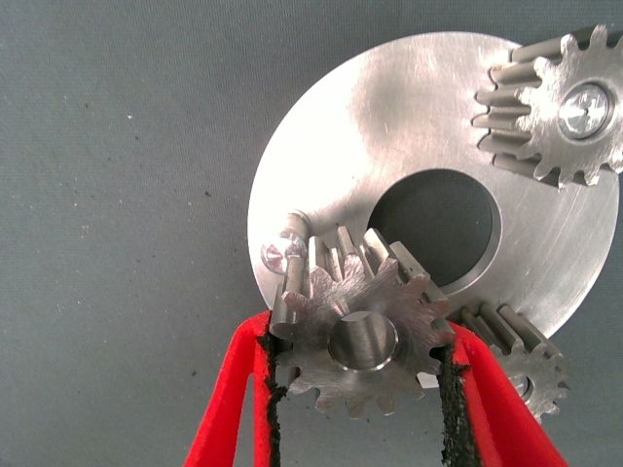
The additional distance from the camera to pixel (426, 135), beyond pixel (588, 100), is 28 mm.
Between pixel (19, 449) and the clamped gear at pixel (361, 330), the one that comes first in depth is the clamped gear at pixel (361, 330).
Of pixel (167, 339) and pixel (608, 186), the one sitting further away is pixel (167, 339).
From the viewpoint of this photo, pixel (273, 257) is 135 mm away.
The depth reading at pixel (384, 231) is 142 mm.
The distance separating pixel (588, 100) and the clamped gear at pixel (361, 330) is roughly 82 mm.
